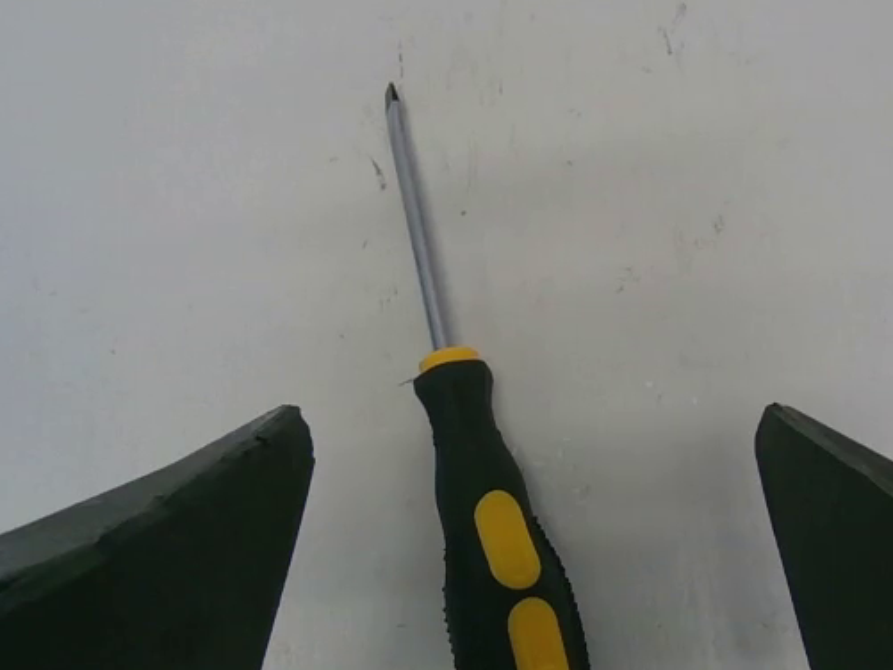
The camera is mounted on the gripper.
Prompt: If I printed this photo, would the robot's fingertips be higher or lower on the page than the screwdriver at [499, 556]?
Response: higher

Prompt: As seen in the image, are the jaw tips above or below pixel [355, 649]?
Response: above

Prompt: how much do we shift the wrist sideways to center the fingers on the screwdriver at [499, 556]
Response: left by 0.9cm

